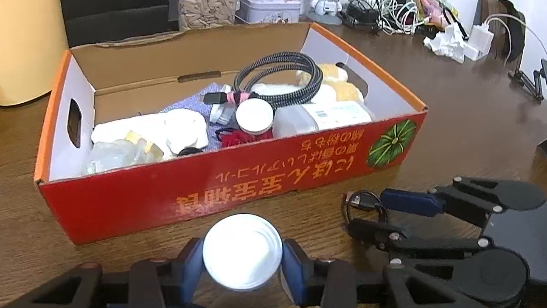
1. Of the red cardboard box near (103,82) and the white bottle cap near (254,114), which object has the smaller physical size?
The white bottle cap.
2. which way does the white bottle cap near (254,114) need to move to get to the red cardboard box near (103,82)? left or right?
Left.
